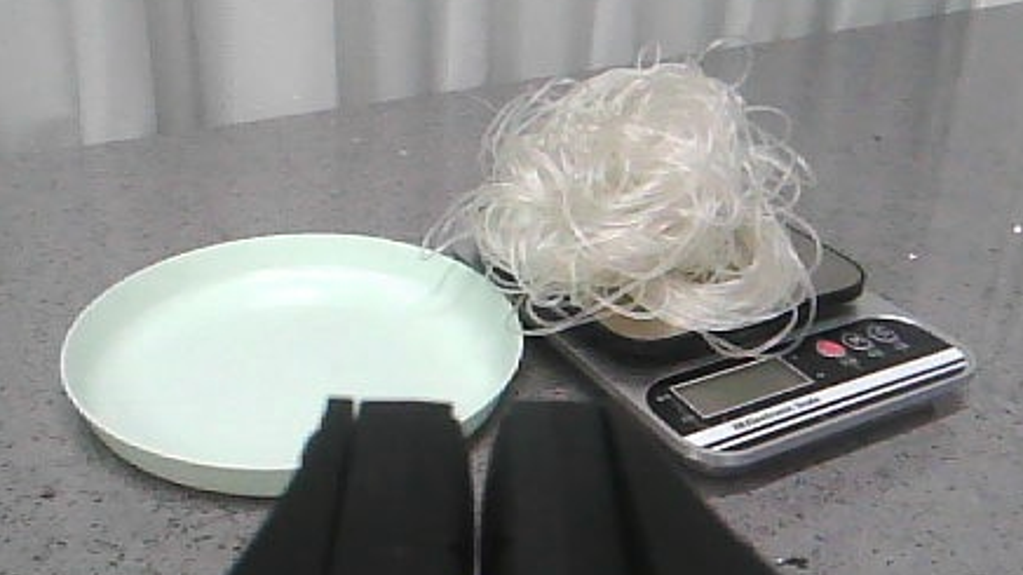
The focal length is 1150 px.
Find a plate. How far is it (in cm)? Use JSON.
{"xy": [207, 360], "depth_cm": 48.2}
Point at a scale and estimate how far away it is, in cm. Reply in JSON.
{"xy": [864, 364], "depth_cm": 45.9}
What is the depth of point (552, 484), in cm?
10.1
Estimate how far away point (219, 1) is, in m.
0.750
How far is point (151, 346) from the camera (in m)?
0.489
